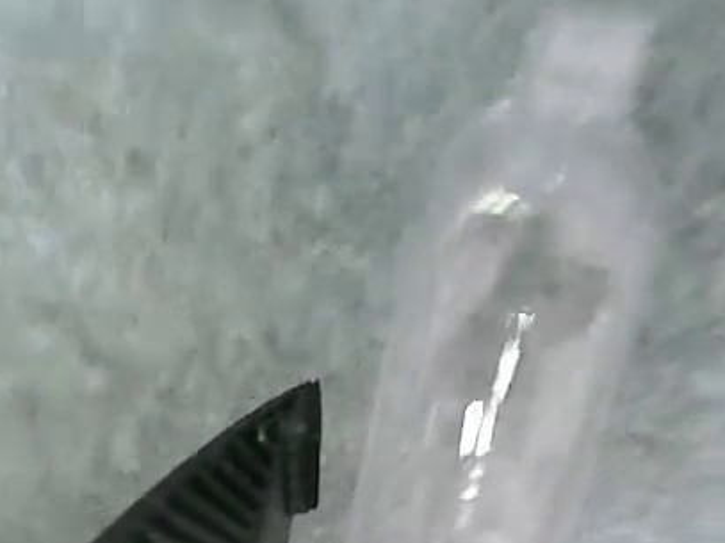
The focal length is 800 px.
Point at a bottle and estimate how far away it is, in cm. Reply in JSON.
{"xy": [522, 276], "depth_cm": 16.6}
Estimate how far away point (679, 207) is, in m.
0.163
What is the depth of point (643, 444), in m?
0.183
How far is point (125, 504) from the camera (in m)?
0.178
